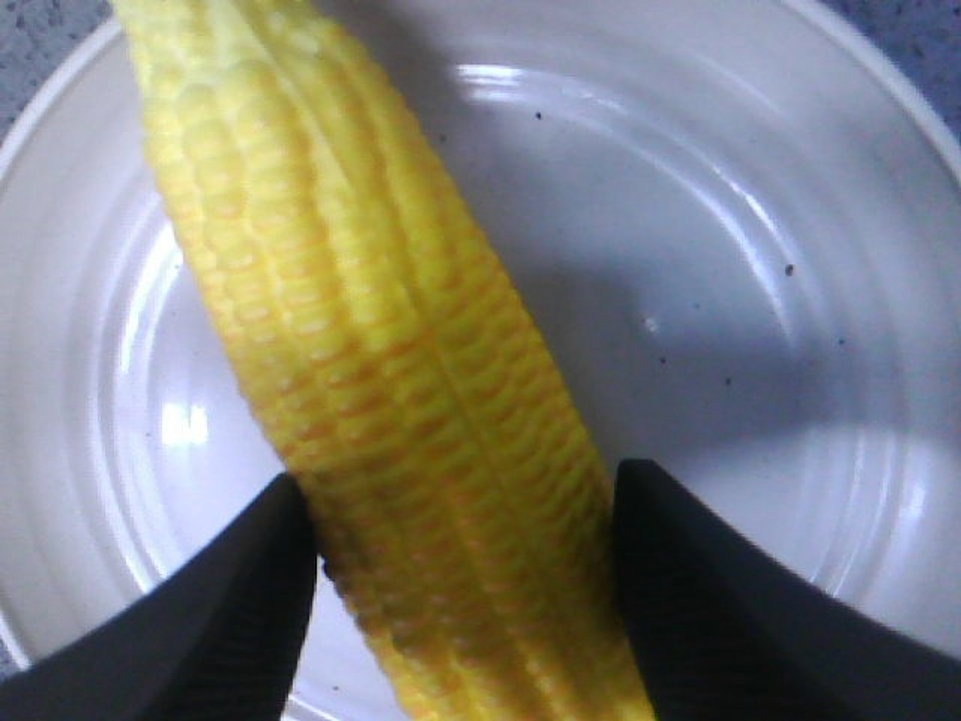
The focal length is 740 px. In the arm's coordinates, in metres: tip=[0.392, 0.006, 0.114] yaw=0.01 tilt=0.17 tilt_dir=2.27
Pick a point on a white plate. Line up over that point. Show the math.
White plate: pixel (712, 187)
Going straight down, the gripper lands at: (469, 513)
Error right in the image ≈ 0.042 m
Error up in the image ≈ 0.051 m
Image right, in the arm's axes = (cos(yaw), sin(yaw)) = (cos(0.01), sin(0.01)) = (1.000, 0.010)
Image up, in the arm's axes = (-sin(yaw), cos(yaw)) = (-0.010, 1.000)
Move = error right × image right + error up × image up = 0.042 × (1.000, 0.010) + 0.051 × (-0.010, 1.000) = (0.041, 0.051) m
Target = tip + move = (0.392, 0.006) + (0.041, 0.051) = (0.433, 0.057) m
Distance to move = √(0.041² + 0.051²) = 0.065 m
Lined up already (within 0.02 m)? 0.065 ≥ 0.02, so no
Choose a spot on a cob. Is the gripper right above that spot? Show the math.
Cob: pixel (401, 383)
Going straight down, the gripper lands at: (469, 513)
Error right in the image ≈ -0.009 m
Error up in the image ≈ 0.026 m
Image right, in the arm's axes = (cos(yaw), sin(yaw)) = (cos(0.01), sin(0.01)) = (1.000, 0.010)
Image up, in the arm's axes = (-sin(yaw), cos(yaw)) = (-0.010, 1.000)
Move = error right × image right + error up × image up = -0.009 × (1.000, 0.010) + 0.026 × (-0.010, 1.000) = (-0.009, 0.026) m
Target = tip + move = (0.392, 0.006) + (-0.009, 0.026) = (0.383, 0.032) m
Distance to move = √((-0.009)² + 0.026²) = 0.028 m
Lined up (within 0.02 m)? 0.028 ≥ 0.02, so no
